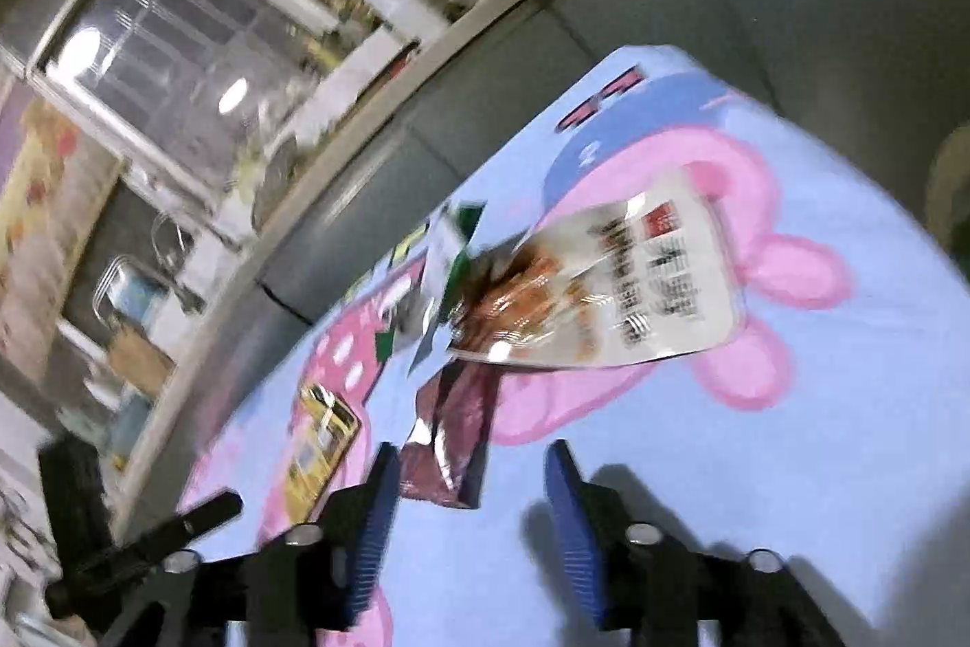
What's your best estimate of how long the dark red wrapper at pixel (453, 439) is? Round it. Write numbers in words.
Seven centimetres
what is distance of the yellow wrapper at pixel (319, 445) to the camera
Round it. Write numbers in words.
Thirty centimetres
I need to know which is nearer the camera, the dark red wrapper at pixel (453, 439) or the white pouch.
The white pouch
